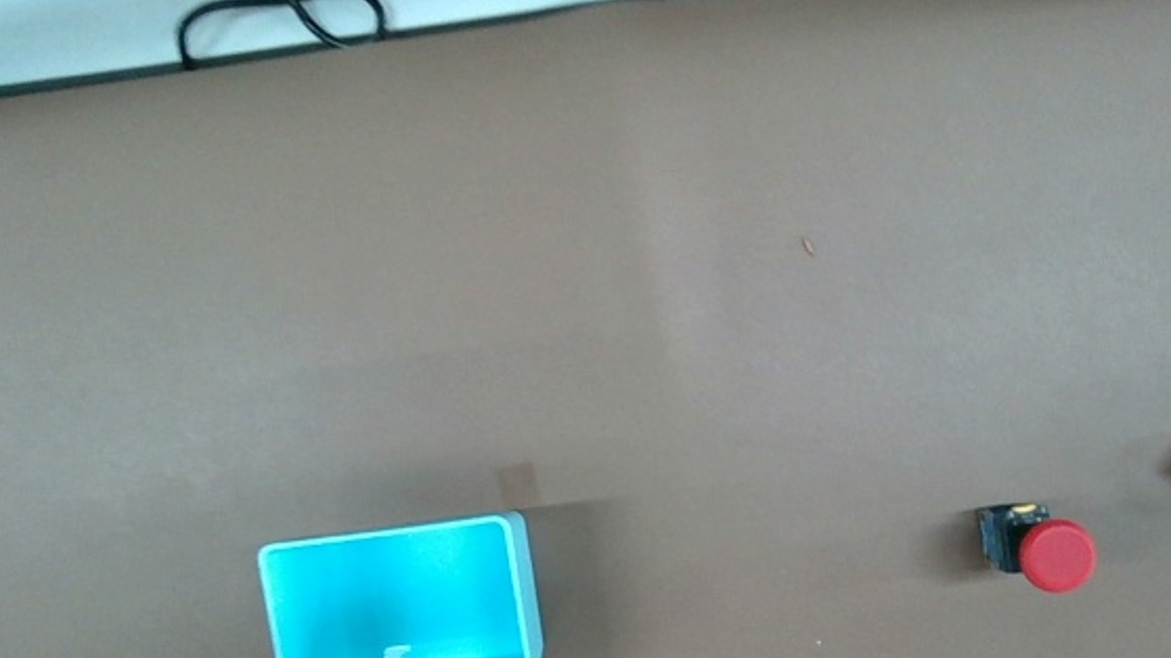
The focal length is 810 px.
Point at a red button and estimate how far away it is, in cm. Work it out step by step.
Location: (1056, 556)
Endpoints: (1019, 556), (1096, 556)
Span in the image = 1096 - 1019 = 77 px
Physical span: about 4.0 cm
Distance from the camera = focal length * physical span / span in the image = 810 * 4.0 / 77 = 42.1 cm
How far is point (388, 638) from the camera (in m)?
0.521
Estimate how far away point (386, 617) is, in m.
0.519
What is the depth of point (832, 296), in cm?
49.2
